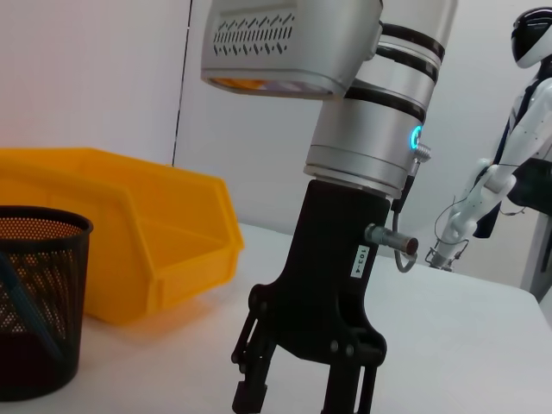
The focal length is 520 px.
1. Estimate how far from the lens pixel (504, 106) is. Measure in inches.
About 84.4 inches
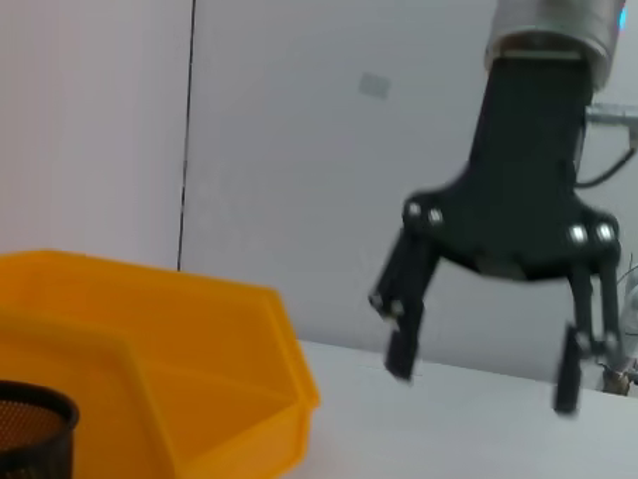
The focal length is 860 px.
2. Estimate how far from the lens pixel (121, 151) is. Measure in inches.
About 31.0 inches
